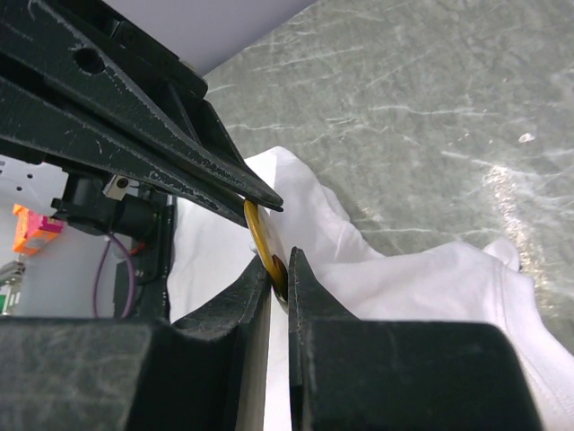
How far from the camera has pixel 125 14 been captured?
55.0 cm

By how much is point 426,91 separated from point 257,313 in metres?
0.35

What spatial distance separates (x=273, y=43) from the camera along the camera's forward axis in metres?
0.54

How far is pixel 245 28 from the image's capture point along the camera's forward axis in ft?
1.91

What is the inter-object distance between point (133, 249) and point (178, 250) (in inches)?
3.64

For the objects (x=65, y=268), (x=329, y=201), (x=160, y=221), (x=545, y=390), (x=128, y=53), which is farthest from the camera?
(x=65, y=268)

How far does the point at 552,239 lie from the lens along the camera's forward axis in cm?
26.7

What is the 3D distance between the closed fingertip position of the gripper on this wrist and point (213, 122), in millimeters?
74

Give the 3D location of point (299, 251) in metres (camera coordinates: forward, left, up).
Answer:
(0.138, -0.002, -0.015)

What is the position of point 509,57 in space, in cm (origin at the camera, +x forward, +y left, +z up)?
(32.8, -20.3, 14.6)

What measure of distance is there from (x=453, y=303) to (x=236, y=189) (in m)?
0.25

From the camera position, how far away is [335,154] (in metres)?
0.41

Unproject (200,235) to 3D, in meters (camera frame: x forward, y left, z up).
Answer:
(0.491, 0.130, -0.031)

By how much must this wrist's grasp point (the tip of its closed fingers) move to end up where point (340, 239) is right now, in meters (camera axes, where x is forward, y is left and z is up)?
(0.221, -0.054, -0.008)

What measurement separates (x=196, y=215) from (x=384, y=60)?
322mm

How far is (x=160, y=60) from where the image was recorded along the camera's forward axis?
0.16 meters

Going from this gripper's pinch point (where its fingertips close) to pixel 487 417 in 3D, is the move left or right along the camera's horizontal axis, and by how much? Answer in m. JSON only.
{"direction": "right", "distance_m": 0.021}

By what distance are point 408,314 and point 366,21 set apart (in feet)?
1.18

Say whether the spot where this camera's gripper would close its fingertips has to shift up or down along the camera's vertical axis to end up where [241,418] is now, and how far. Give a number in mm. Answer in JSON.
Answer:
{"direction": "down", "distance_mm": 22}

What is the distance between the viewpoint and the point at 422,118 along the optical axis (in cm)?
36.0

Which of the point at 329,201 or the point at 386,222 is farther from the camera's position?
the point at 329,201

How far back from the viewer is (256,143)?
491 mm

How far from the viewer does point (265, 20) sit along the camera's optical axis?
57.2cm

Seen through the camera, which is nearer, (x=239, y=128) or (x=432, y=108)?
(x=432, y=108)

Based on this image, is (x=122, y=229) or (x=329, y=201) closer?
(x=329, y=201)

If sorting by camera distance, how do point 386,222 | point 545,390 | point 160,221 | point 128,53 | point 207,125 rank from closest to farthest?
1. point 128,53
2. point 207,125
3. point 545,390
4. point 386,222
5. point 160,221

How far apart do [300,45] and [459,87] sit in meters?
0.25
